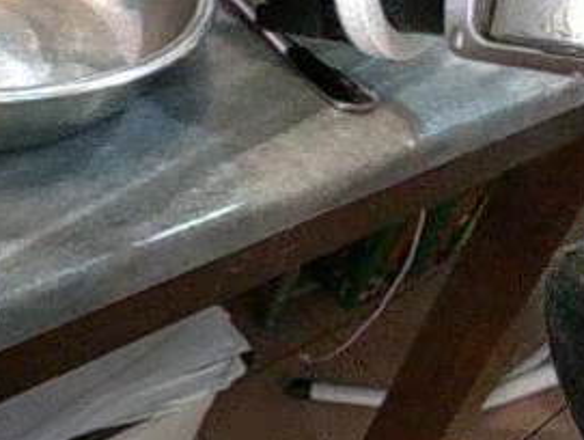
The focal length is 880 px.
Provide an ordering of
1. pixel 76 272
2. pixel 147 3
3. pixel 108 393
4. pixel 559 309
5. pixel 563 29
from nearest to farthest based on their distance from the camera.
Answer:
pixel 559 309 < pixel 76 272 < pixel 563 29 < pixel 147 3 < pixel 108 393

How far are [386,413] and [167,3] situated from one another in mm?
586

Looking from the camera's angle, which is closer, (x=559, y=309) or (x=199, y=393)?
(x=559, y=309)

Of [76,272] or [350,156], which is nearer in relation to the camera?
[76,272]

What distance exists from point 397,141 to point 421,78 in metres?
0.043

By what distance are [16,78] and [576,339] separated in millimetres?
193

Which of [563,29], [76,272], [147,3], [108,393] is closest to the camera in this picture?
[76,272]

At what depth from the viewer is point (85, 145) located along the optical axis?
230mm

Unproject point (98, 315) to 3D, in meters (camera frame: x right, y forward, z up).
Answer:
(-0.051, 0.226, -0.025)

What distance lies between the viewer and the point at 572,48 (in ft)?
0.777

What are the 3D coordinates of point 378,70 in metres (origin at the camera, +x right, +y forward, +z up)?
(0.028, 0.301, 0.051)

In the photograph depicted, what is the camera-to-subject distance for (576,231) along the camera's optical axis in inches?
24.00

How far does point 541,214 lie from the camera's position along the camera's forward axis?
601 millimetres

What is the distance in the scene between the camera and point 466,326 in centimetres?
69.0

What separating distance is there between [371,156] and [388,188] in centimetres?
2.3

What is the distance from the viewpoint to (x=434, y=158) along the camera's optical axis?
0.282 meters

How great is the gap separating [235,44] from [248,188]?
0.071m

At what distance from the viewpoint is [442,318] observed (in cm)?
70.3

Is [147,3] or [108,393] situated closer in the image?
[147,3]

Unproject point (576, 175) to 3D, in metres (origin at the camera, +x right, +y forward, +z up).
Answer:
(0.178, 0.573, 0.028)

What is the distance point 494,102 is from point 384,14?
0.192 ft

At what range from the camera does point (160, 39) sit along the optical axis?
0.263 meters

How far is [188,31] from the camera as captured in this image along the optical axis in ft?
0.771
